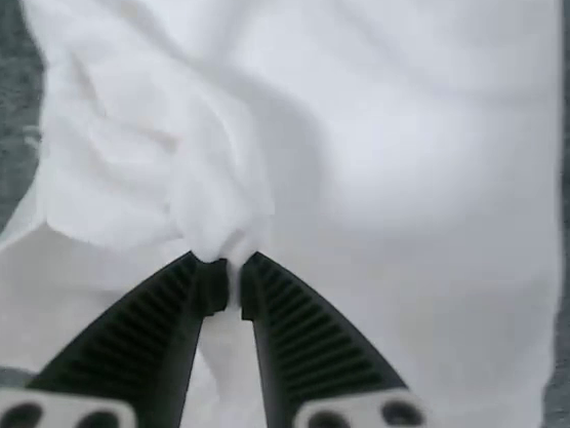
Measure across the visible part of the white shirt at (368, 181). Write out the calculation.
Real size ~ 16.2 cm
Edge pixels: (33, 181), (558, 181)
Size in the image = 558 - 33 = 525 px
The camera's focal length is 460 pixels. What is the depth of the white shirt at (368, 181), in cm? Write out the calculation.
Distance = focal length * real size / size in the image = 460 * 16.2 / 525 = 14.2 cm
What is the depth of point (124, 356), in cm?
8.8
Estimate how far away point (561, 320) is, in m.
0.169
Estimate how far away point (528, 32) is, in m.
0.122
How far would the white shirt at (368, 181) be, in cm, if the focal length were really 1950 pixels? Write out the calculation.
Distance = focal length * real size / size in the image = 1950 * 16.2 / 525 = 60.2 cm
